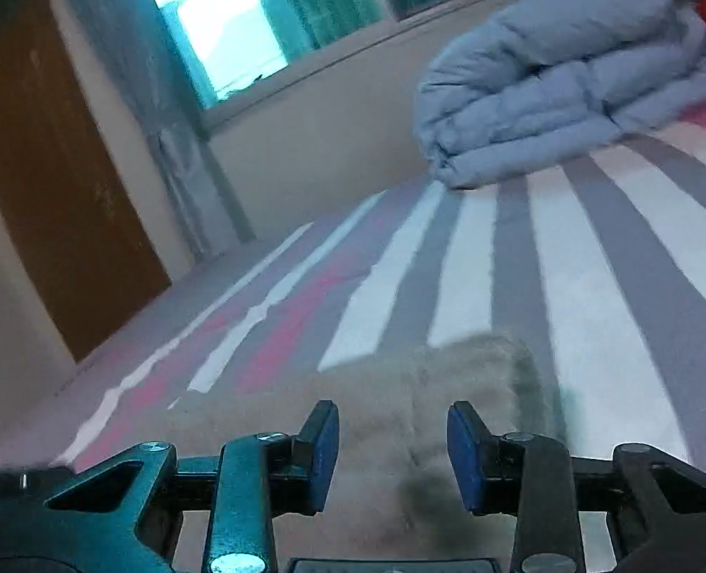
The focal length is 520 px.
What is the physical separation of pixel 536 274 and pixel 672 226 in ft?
0.395

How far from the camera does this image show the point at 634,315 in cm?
28.2

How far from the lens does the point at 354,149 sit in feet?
5.553

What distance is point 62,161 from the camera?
1.913 meters

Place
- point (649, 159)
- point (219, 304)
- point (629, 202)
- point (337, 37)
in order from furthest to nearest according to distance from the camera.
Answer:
point (337, 37) → point (219, 304) → point (649, 159) → point (629, 202)

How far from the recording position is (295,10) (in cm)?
163.1

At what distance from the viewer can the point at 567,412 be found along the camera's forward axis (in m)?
0.237

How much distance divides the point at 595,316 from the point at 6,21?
98.39 inches

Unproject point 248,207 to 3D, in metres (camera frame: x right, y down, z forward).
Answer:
(-0.376, -0.280, 1.856)

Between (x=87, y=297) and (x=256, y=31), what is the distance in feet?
4.372

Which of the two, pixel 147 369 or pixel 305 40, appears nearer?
pixel 147 369

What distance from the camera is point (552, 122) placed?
0.746m

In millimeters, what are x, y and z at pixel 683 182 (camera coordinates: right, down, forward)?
(320, -101, 433)

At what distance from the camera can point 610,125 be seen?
70.4 cm

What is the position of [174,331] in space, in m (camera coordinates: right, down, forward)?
(-0.300, 0.075, 0.851)

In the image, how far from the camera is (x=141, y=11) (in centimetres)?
156.8

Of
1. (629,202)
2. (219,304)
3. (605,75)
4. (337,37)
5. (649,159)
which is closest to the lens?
(629,202)

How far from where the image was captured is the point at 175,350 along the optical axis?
72.3 centimetres

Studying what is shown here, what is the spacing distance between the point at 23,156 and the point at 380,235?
6.438ft

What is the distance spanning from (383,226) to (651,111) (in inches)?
18.33

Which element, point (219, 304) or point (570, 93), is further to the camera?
point (219, 304)

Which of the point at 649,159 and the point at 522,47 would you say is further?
the point at 522,47

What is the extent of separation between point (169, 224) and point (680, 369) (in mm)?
1910
